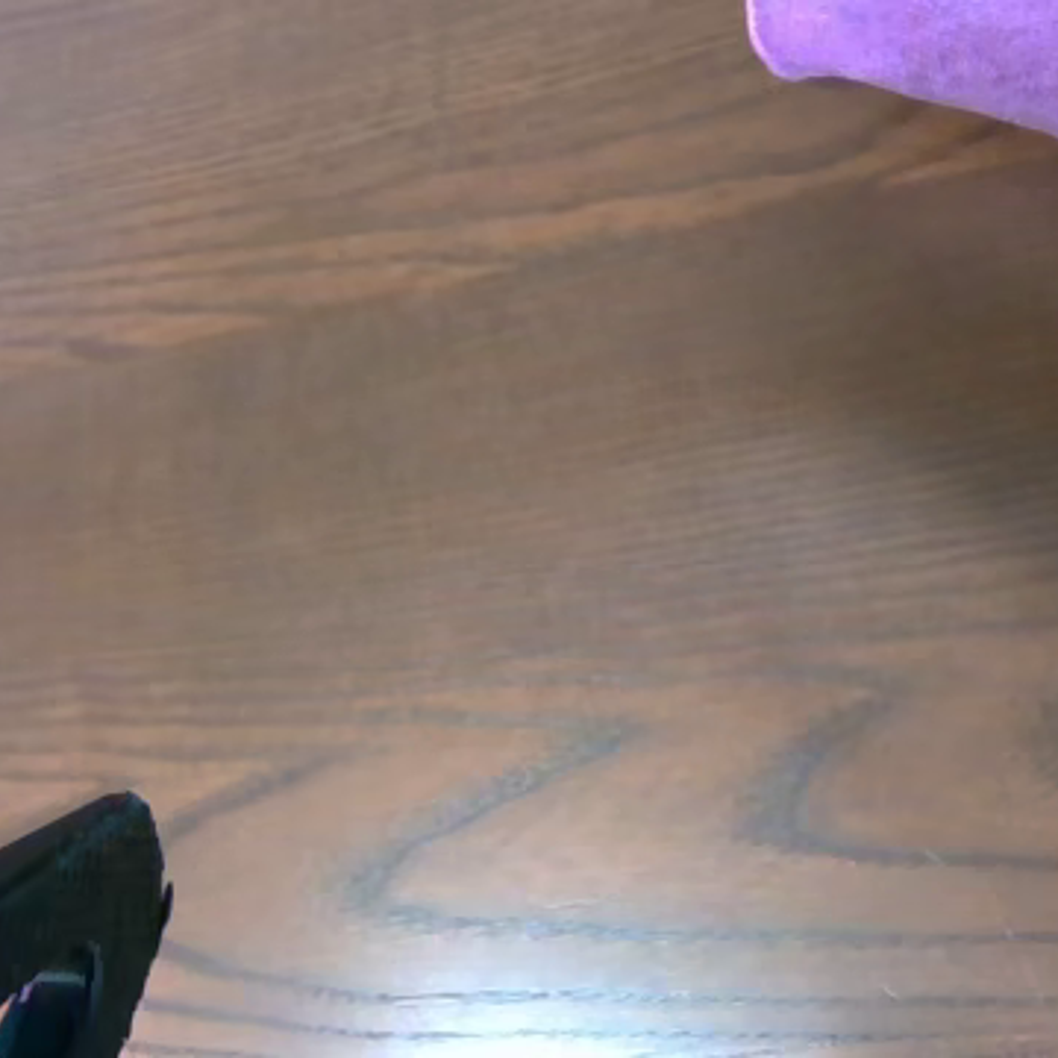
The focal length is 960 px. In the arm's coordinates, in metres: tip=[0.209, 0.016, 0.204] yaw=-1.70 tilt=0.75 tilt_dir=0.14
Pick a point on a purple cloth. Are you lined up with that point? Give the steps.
Purple cloth: at (1053, 63)
Where the gripper would land, going straight down: (782, 829)
Gap right in the picture ≈ 0.097 m
Gap up in the picture ≈ 0.224 m
Picture right, in the arm's axes = (cos(yaw), sin(yaw)) = (cos(-1.70), sin(-1.70)) = (-0.129, -0.992)
Picture up, in the arm's axes = (-sin(yaw), cos(yaw)) = (0.992, -0.129)
Move = gap right × picture right + gap up × picture up = 0.097 × (-0.129, -0.992) + 0.224 × (0.992, -0.129) = (0.210, -0.125) m
Goal = tip + move = (0.209, 0.016) + (0.210, -0.125) = (0.419, -0.109) m
Distance to move = √(0.210² + (-0.125)²) = 0.244 m
Lined up (within 0.02 m)? 0.244 ≥ 0.02, so no
